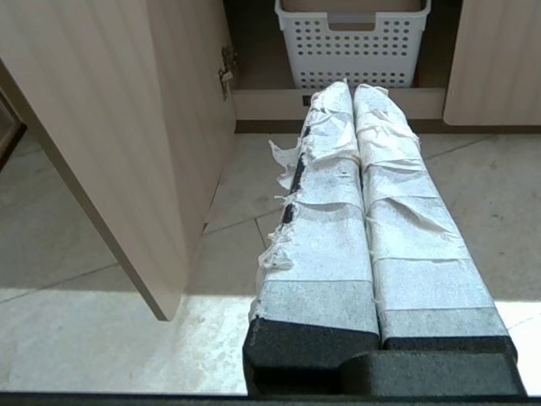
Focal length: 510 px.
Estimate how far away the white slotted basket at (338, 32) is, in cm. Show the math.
Actual span ≈ 25.1 cm
Edges: (286, 46), (429, 8)
Span in the image = sqrt((429 - 286)^2 + (46 - 8)^2) = 148 px
Depth = focal length * actual span / span in the image = 510 * 25.1 / 148 = 86.5 cm
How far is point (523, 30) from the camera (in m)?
0.791
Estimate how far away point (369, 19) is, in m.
0.832
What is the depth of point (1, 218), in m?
0.923
